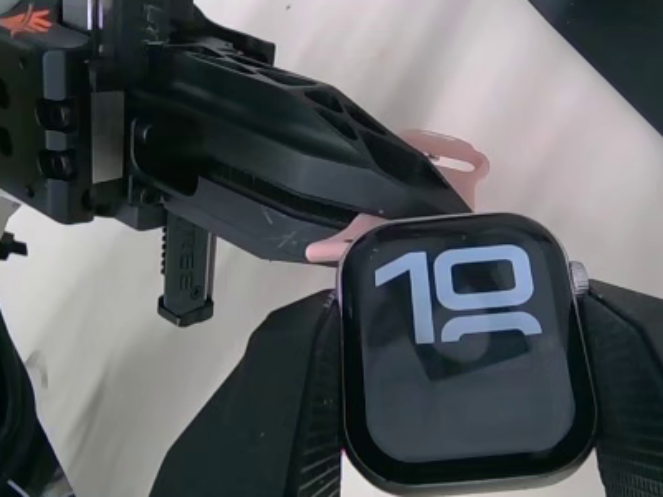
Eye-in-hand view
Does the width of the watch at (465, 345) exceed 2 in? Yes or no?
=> no
